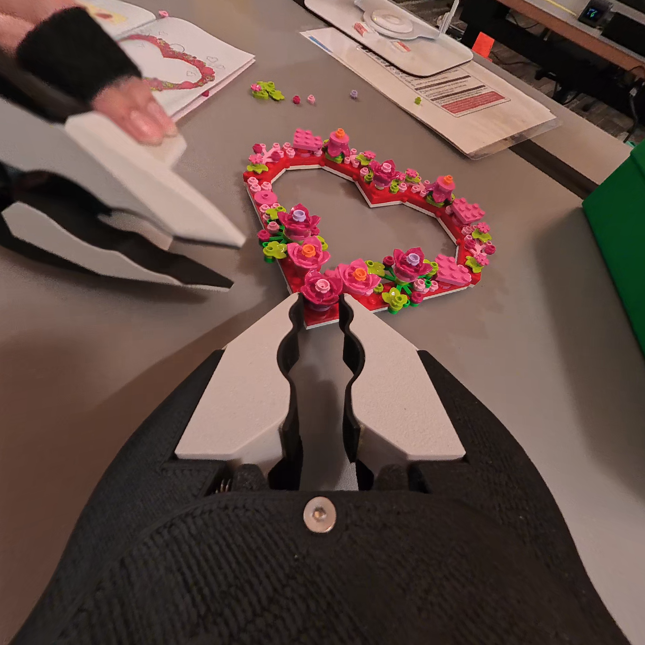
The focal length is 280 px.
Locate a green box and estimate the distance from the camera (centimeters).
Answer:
(630, 218), 23.4 centimeters

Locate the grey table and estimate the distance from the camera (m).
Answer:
(512, 366), 0.189 m

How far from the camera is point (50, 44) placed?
0.091m

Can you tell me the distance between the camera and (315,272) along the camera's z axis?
0.480 feet

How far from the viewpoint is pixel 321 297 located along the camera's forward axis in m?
0.142

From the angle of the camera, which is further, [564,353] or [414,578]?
[564,353]

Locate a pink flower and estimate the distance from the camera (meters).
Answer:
(320,286), 0.140 meters

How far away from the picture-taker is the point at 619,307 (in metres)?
0.232

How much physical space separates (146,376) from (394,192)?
0.218m

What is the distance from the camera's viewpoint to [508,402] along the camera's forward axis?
17.7cm

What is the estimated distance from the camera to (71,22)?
93 mm

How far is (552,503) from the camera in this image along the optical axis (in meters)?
0.056

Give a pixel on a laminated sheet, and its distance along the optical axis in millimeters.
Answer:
[476,110], 336 millimeters

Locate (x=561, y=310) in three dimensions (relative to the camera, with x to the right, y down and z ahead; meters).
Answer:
(0.186, -0.010, 0.219)

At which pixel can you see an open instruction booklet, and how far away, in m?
[191, 60], 0.280 m

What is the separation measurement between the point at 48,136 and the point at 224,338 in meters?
0.106

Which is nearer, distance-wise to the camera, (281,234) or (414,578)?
(414,578)

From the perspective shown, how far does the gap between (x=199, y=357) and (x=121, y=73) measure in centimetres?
12.4

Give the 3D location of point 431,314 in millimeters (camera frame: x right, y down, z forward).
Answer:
(76, -6, 197)

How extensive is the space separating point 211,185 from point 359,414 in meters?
0.215

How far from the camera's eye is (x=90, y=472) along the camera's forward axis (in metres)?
0.126

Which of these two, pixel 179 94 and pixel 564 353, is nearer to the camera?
pixel 564 353
